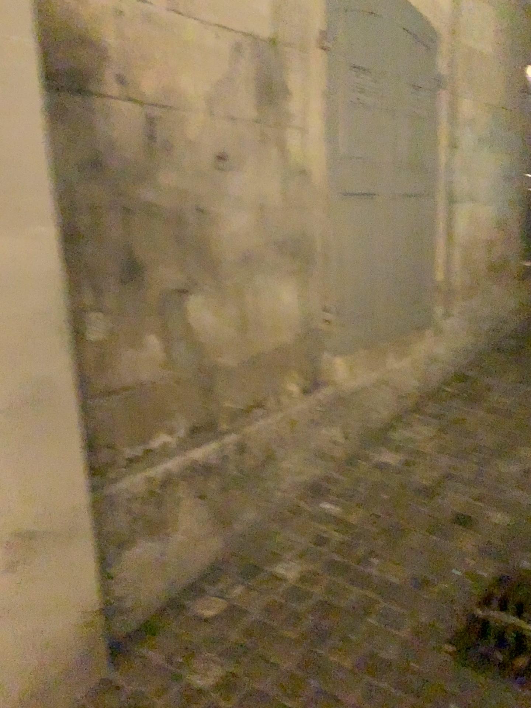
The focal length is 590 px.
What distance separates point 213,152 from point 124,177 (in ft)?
1.42

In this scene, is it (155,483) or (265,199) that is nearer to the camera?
(155,483)

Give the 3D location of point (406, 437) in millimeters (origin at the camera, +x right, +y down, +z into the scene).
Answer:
(756, 483, 3125)

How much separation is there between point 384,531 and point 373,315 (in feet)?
4.22

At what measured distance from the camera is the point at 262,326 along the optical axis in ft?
8.30

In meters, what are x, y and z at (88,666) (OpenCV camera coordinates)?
(-0.56, 1.01, 1.85)

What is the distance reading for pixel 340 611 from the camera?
6.54ft

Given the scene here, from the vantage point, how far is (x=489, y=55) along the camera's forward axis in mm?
4223

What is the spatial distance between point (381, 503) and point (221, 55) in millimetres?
1932

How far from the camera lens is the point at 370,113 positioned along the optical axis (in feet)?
9.97

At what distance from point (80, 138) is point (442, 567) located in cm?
193

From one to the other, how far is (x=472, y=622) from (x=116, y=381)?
1417 mm

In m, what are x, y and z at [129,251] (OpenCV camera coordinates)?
(-0.44, -0.31, 1.95)

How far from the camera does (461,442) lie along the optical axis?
305 centimetres

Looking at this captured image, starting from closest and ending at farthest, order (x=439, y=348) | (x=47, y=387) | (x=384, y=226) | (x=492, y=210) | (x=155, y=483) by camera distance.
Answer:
(x=47, y=387) → (x=155, y=483) → (x=384, y=226) → (x=439, y=348) → (x=492, y=210)

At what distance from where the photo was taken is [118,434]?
6.48 ft

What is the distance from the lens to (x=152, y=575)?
83.8 inches

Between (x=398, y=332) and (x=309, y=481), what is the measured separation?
120 centimetres

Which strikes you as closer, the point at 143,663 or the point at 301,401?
the point at 143,663

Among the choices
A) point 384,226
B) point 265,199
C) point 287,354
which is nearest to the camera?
point 265,199

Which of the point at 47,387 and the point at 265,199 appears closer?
the point at 47,387

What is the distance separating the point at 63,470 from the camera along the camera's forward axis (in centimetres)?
172

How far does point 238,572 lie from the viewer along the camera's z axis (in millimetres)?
2211
